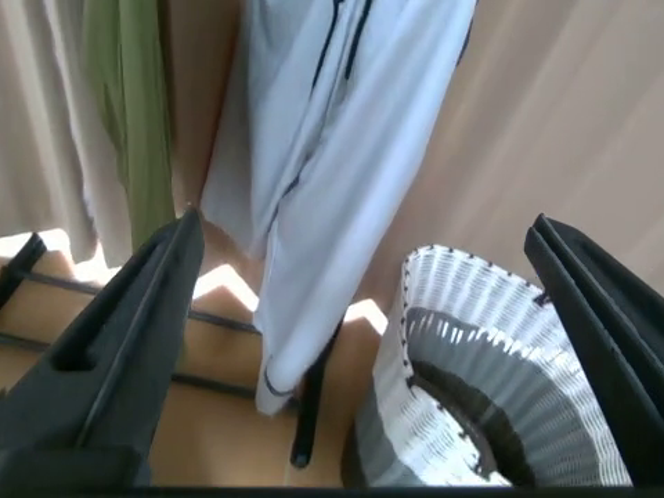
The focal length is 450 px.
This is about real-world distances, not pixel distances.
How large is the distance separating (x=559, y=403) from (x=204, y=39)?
877mm

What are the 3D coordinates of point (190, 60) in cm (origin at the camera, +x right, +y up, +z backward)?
(-21.8, 29.0, -68.4)

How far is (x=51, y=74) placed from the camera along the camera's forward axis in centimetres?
72.6

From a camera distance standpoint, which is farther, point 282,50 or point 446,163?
point 446,163

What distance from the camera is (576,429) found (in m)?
0.783

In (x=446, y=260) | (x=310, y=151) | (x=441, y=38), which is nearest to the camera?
(x=441, y=38)

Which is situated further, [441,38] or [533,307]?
[533,307]

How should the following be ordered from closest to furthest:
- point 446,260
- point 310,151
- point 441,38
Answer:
1. point 441,38
2. point 310,151
3. point 446,260

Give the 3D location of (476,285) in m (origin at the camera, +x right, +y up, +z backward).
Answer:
(0.275, -0.070, -0.848)

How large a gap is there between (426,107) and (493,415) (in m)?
0.780

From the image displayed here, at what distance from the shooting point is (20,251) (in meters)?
1.014

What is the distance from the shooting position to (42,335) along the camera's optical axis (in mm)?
921

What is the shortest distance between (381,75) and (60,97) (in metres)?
0.606

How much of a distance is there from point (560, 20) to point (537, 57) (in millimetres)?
62

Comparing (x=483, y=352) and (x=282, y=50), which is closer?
(x=282, y=50)

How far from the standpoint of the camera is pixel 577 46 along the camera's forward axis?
708 mm

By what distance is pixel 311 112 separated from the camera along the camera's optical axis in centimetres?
55.7

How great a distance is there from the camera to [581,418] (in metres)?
0.775

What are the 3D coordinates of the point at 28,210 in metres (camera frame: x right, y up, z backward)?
(-0.688, 0.086, -1.006)

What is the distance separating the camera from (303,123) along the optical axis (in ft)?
1.884

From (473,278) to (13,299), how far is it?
0.956 m

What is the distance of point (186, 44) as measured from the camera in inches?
26.14

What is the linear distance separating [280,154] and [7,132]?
58.2 cm
